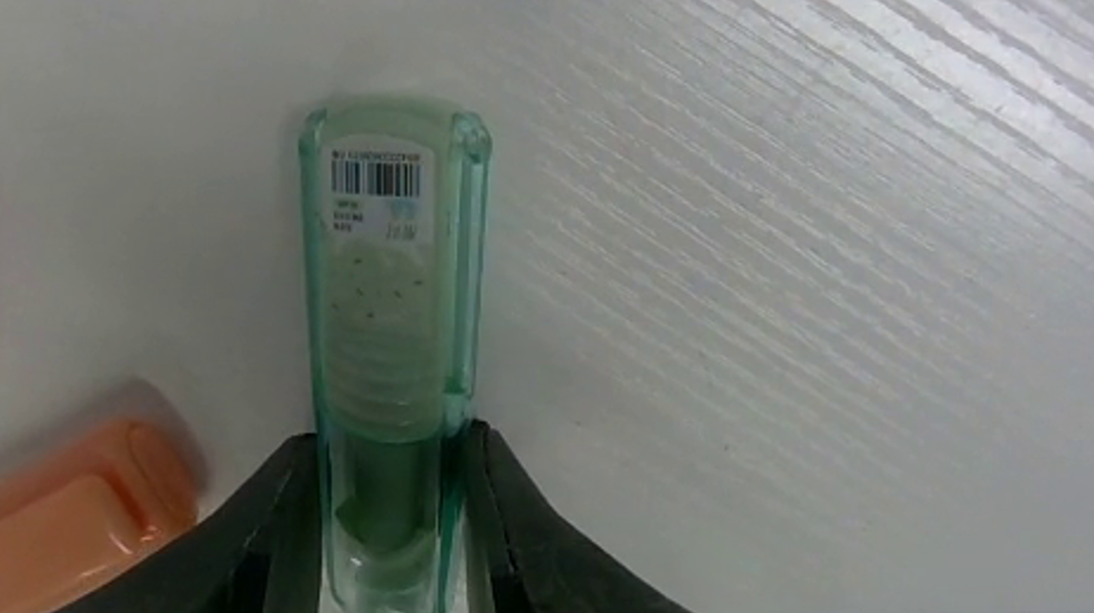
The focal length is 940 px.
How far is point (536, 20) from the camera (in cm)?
13.4
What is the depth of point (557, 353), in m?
0.147
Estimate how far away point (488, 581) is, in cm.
8.9
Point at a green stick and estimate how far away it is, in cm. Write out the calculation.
Position in the image: (389, 280)
Edges: (311, 368), (474, 368)
Size in pixels = 474 - 311 = 163 px
Physical size ≈ 2.5 cm
Depth = focal length * physical size / size in pixels = 940 * 2.5 / 163 = 14.4 cm
